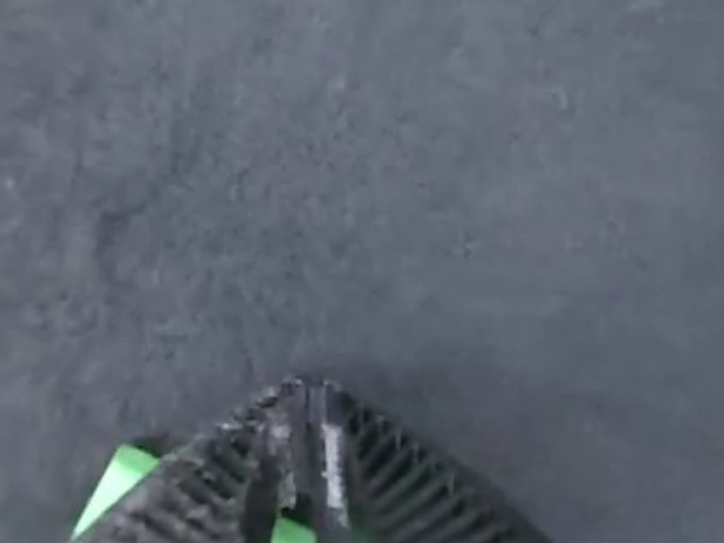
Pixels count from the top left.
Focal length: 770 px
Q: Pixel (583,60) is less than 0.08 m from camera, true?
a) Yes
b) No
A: b
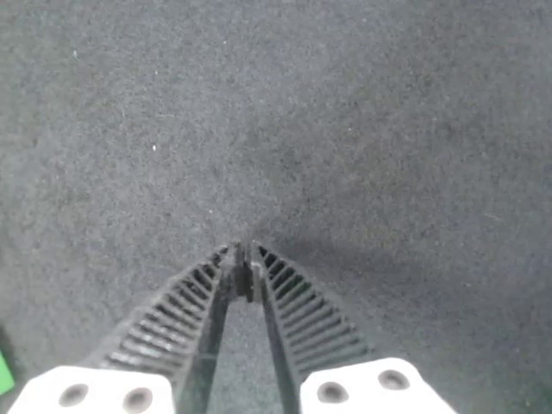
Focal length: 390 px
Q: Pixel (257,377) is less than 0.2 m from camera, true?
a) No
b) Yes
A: b
